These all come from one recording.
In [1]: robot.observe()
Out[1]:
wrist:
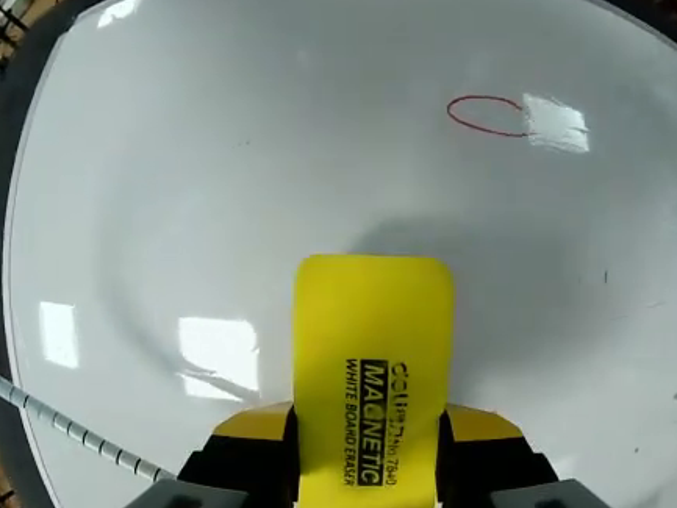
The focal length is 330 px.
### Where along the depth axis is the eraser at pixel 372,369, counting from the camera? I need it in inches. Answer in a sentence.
The estimated depth of the eraser at pixel 372,369 from the camera is 3.4 inches.

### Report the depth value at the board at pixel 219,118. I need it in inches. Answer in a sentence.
Along the camera's viewing axis, the board at pixel 219,118 is 6.4 inches out.

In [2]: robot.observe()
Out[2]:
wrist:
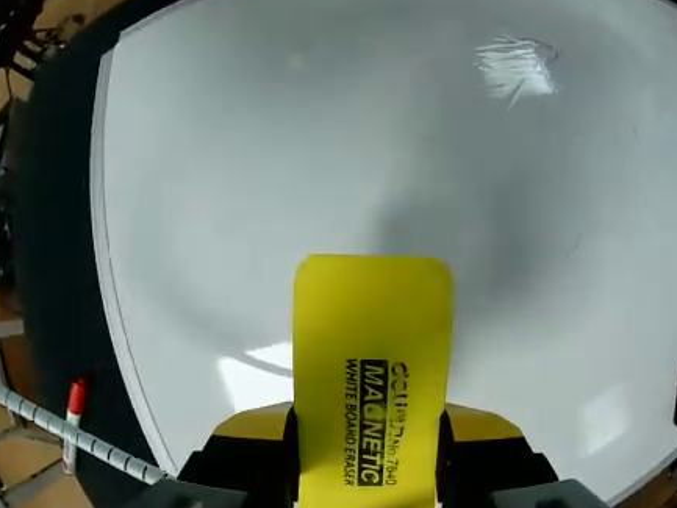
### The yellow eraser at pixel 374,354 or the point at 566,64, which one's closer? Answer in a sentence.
Between the yellow eraser at pixel 374,354 and the point at 566,64, the nearer to the camera turns out to be the yellow eraser at pixel 374,354.

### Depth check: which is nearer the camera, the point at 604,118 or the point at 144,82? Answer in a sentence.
Of the point at 604,118 and the point at 144,82, the shallower in depth is the point at 604,118.

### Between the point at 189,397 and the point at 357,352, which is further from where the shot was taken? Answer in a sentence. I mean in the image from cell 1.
Measured from the camera, the farther of the point at 357,352 and the point at 189,397 is the point at 189,397.

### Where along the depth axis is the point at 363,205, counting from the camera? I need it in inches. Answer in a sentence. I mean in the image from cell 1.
The z-distance from the camera to the point at 363,205 is 6.1 inches.

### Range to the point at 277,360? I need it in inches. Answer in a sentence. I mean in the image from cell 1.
The z-distance from the camera to the point at 277,360 is 6.1 inches.

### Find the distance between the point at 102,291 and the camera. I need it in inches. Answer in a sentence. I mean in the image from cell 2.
The estimated depth of the point at 102,291 from the camera is 8.3 inches.

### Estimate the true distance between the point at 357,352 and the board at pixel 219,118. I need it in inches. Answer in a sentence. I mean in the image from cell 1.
The segment joining the point at 357,352 and the board at pixel 219,118 has a length of 5.7 inches.

